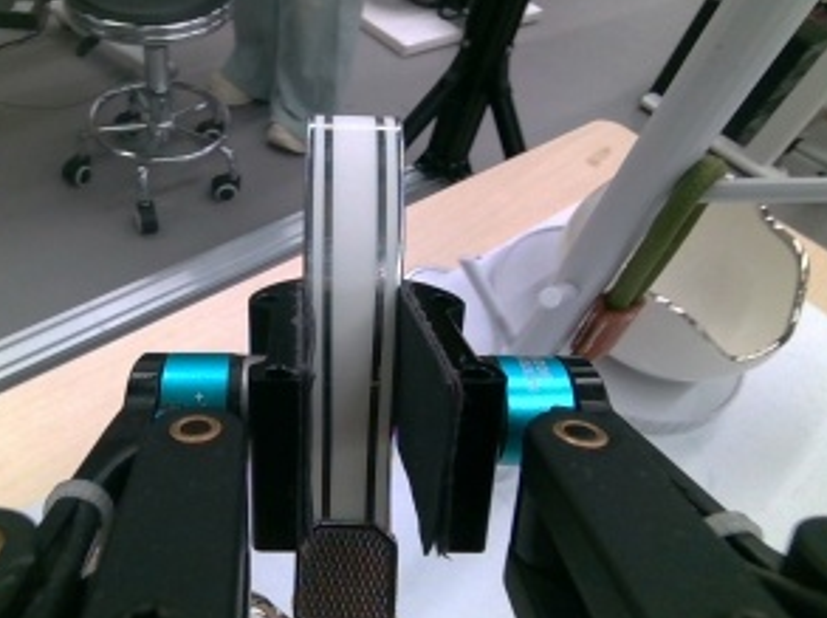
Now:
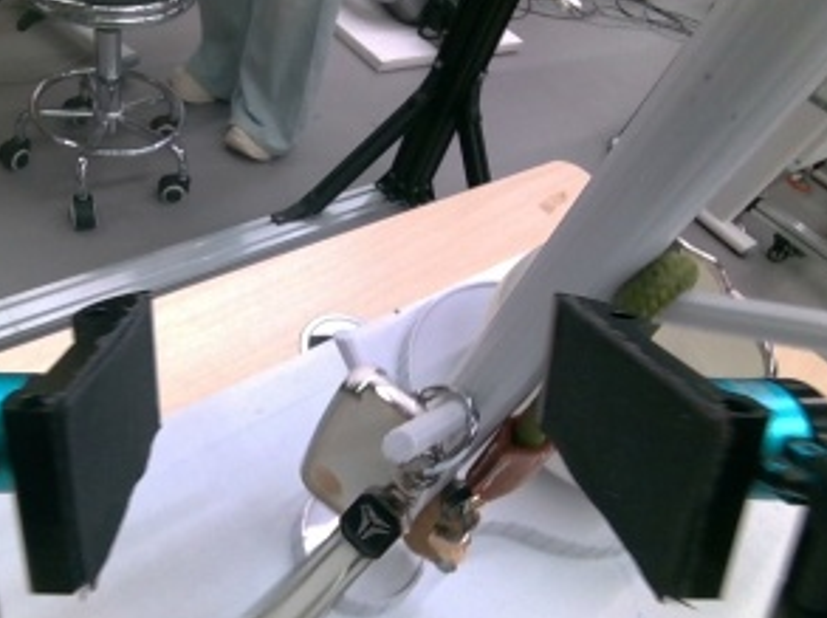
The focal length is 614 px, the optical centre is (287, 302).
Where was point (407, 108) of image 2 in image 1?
[440, 88]
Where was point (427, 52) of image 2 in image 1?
[449, 32]
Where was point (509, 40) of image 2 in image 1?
[530, 11]
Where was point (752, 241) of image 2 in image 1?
[794, 181]
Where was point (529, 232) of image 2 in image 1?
[579, 185]
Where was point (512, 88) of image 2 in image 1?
[538, 58]
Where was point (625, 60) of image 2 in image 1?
[647, 16]
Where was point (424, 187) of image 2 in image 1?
[461, 162]
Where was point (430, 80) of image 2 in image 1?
[459, 58]
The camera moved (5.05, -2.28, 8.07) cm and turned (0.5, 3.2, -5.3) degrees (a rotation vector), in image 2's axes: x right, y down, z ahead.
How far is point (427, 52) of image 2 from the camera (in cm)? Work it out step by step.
Same point in image 1: (449, 32)
Lens distortion: small
Without the rotation = (449, 32) rotated by (-0.5, -3.2, 5.3) degrees = (436, 56)
Shift in x = 436 - 427 = 9 px, too small to triangulate
Depth by eye: about 192.6 cm
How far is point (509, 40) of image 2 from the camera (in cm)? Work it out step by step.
Same point in image 1: (530, 11)
Lens distortion: small
Without the rotation = (530, 11) rotated by (-0.5, -3.2, 5.3) degrees = (515, 45)
Shift in x = 515 - 509 = 6 px, too small to triangulate
Depth by eye: about 214.5 cm
